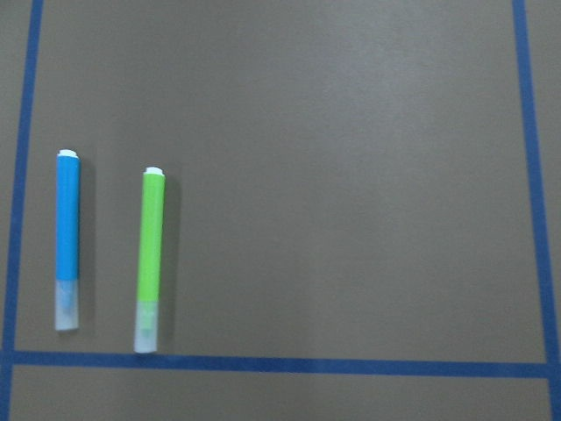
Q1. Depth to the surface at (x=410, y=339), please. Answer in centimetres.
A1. 28.9 centimetres

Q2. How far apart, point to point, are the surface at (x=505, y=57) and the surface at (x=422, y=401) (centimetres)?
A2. 26.8 centimetres

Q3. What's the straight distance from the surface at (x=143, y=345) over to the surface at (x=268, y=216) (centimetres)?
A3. 12.9 centimetres

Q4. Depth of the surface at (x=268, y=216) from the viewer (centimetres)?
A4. 30.9 centimetres

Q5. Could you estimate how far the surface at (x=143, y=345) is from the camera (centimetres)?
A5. 28.9 centimetres

